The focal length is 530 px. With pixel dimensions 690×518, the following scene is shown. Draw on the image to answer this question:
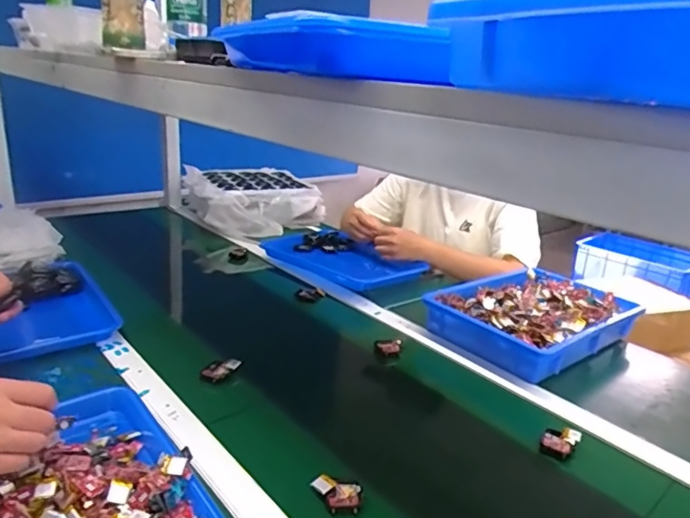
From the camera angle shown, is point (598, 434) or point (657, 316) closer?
point (598, 434)

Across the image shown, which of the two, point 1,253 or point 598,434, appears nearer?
point 598,434

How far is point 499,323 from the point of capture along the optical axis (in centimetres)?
83.1

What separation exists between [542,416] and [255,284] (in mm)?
982

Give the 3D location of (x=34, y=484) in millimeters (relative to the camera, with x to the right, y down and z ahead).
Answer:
(-289, 210, 496)

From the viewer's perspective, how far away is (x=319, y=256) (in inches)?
47.86

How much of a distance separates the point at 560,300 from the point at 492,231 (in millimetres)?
279

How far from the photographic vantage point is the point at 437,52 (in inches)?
11.83

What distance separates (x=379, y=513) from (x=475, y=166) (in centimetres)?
39.5

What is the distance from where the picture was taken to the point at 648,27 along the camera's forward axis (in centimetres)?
19.6

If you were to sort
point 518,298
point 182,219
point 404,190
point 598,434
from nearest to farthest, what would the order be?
point 598,434
point 518,298
point 404,190
point 182,219

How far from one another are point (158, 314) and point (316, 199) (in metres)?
0.553

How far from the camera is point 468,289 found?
0.959 metres

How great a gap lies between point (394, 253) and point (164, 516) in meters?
0.765

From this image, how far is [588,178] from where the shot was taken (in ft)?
0.818

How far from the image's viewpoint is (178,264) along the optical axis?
1526 millimetres

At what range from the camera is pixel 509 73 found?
0.263m

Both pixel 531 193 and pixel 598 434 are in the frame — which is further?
pixel 598 434

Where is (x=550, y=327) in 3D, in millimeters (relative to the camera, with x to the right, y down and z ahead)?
(323, 107, 836)

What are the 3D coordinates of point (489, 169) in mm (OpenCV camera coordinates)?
(78, -48, 286)

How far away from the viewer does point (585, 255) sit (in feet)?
8.590

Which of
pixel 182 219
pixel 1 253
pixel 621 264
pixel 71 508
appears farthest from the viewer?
pixel 621 264

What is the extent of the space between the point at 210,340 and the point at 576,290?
3.462ft
